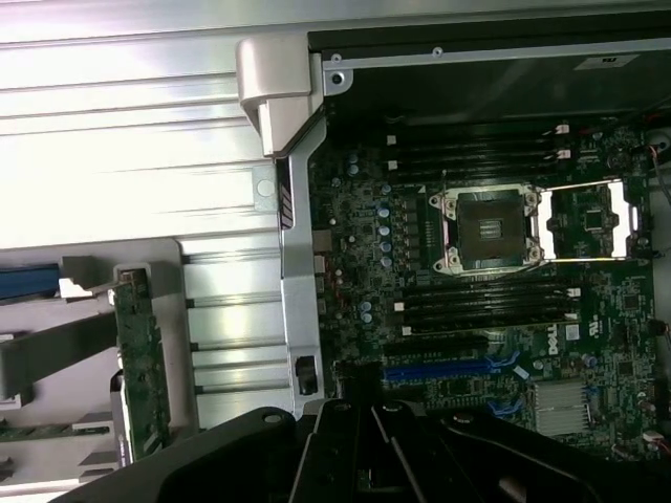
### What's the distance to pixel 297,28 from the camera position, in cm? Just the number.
35.7

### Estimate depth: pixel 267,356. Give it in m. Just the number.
0.369

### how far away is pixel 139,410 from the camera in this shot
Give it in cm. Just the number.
30.2

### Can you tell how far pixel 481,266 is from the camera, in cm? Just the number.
35.1

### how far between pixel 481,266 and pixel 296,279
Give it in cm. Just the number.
20.8

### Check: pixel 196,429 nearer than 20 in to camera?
Yes.

